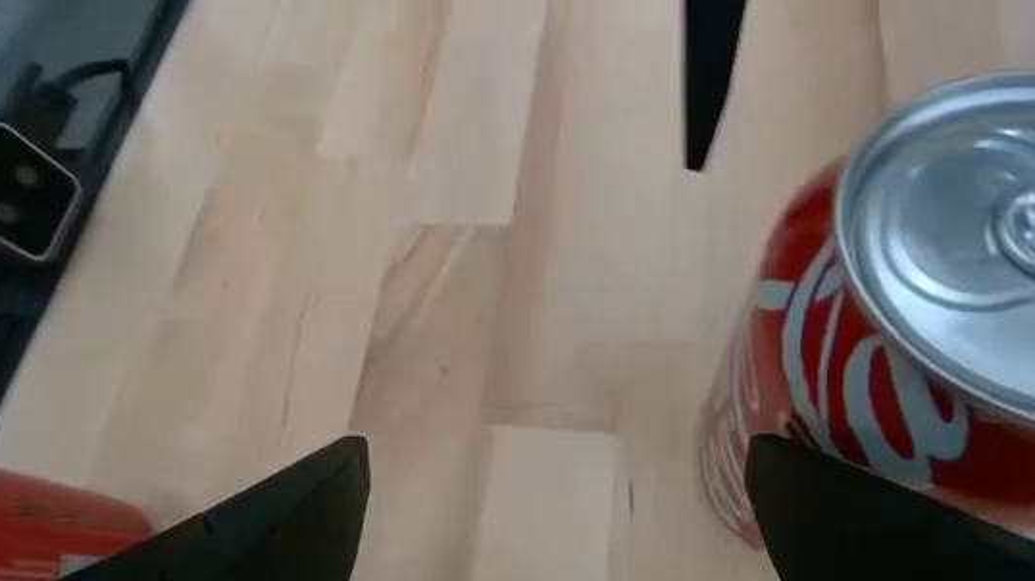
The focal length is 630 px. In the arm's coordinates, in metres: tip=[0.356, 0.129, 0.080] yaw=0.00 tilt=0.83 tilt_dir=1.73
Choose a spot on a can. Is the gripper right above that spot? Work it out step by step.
Can: at (928, 347)
Going straight down, the gripper lands at: (591, 538)
Offset right in the picture ≈ 0.047 m
Offset up in the picture ≈ 0.002 m
Picture right, in the arm's axes = (cos(yaw), sin(yaw)) = (cos(0.00), sin(0.00)) = (1.000, 0.000)
Picture up, in the arm's axes = (-sin(yaw), cos(yaw)) = (0.000, 1.000)
Move = offset right × picture right + offset up × picture up = 0.047 × (1.000, 0.000) + 0.002 × (0.000, 1.000) = (0.047, 0.002) m
New position = tip + move = (0.356, 0.129) + (0.047, 0.002) = (0.403, 0.131) m
Distance to move = √(0.047² + 0.002²) = 0.047 m
Lined up (within 0.02 m)? 0.047 ≥ 0.02, so no
